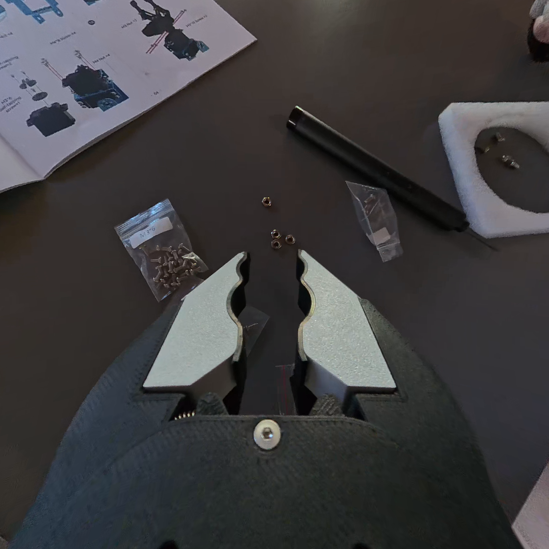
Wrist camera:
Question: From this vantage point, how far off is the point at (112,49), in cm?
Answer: Looks like 18.7 centimeters.

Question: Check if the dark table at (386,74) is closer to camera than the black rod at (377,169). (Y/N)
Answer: N

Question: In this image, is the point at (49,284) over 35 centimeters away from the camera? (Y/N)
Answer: N

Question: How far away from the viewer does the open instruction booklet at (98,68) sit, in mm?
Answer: About 182 millimeters.

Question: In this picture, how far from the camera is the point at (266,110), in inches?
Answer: 7.5 inches or so.

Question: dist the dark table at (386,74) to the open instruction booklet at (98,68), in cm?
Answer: Around 24.5 centimeters, point to point.

